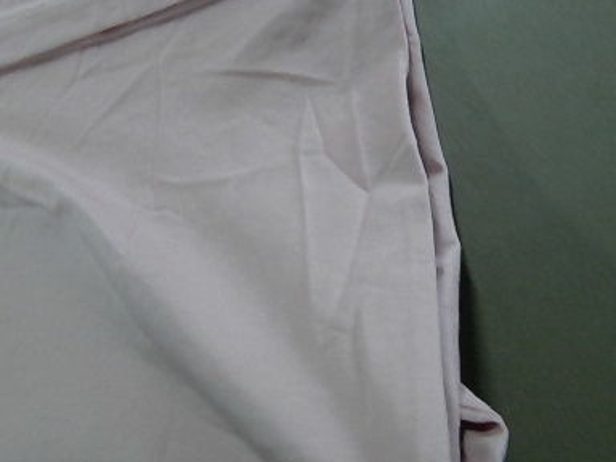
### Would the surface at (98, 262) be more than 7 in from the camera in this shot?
Yep

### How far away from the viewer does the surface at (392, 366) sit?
Approx. 9.7 in

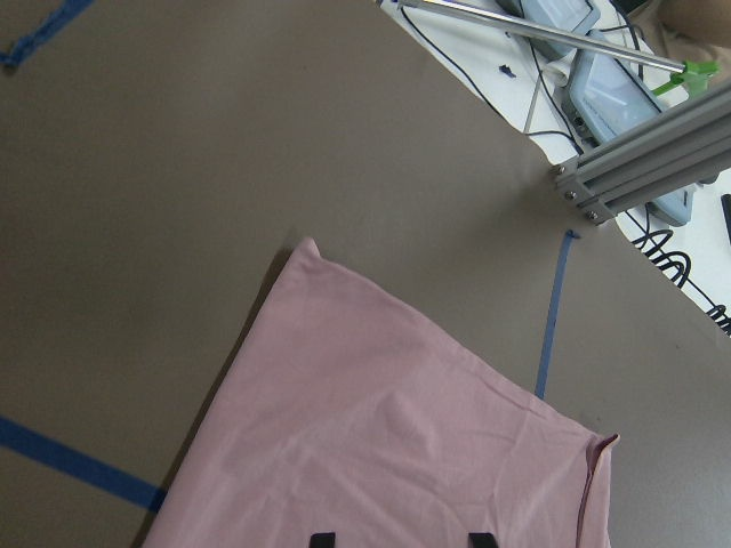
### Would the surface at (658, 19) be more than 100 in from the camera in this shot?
Nope

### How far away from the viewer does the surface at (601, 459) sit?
Approx. 16.8 in

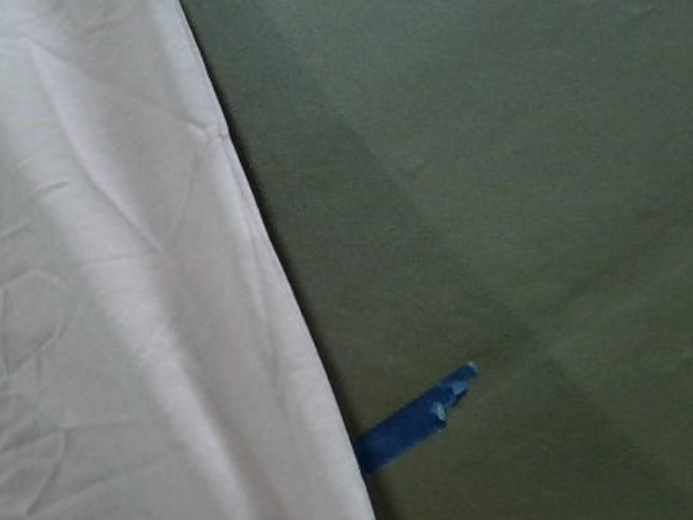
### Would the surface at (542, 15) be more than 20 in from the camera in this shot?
Nope

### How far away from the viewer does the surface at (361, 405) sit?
Approx. 8.1 in

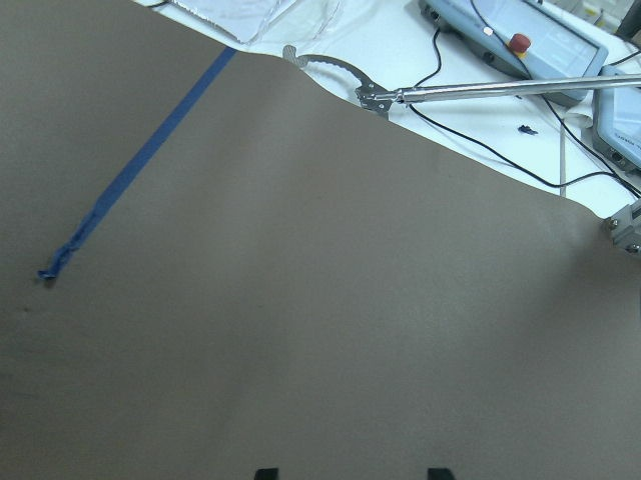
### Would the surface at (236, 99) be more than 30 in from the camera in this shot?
Nope

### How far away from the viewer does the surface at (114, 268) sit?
Approx. 10.6 in

